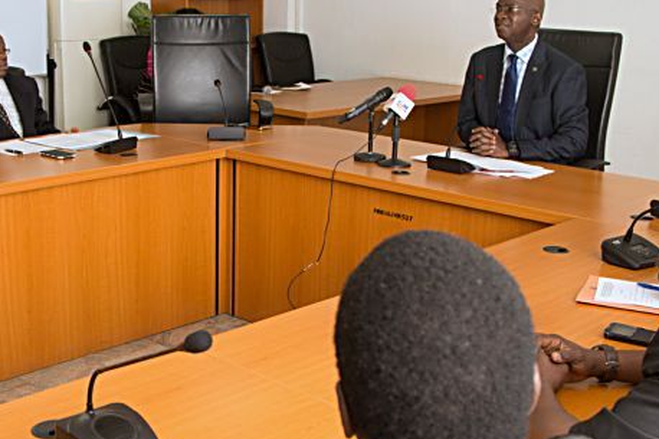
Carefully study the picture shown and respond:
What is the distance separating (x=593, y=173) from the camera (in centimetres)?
373

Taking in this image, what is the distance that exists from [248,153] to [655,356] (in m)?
2.73

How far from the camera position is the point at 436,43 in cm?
697

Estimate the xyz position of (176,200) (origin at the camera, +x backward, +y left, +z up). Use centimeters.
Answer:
(-388, 63, 8)

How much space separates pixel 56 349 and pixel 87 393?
196cm

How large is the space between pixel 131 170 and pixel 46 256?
469mm

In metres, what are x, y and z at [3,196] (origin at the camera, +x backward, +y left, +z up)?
(-3.29, 1.15, 0.08)

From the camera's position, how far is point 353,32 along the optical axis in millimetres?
7516

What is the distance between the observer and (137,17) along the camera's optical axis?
23.7 ft

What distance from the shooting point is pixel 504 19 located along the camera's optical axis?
408 cm

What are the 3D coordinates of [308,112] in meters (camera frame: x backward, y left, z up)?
(-5.32, 0.12, 0.59)

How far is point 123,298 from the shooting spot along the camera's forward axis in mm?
3747

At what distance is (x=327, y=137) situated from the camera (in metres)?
4.43

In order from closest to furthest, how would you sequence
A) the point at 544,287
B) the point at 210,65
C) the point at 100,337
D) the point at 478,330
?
the point at 478,330 < the point at 544,287 < the point at 100,337 < the point at 210,65

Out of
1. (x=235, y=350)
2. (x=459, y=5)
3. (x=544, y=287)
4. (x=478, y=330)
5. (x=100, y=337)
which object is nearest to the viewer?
(x=478, y=330)

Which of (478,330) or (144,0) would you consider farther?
(144,0)

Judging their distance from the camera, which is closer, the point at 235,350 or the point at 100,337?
the point at 235,350

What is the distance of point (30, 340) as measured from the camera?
348cm

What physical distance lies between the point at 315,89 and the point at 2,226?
339cm

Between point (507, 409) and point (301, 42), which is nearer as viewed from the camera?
point (507, 409)

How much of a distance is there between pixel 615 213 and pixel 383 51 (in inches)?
173

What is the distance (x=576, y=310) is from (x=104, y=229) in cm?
197

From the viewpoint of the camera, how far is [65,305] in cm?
356
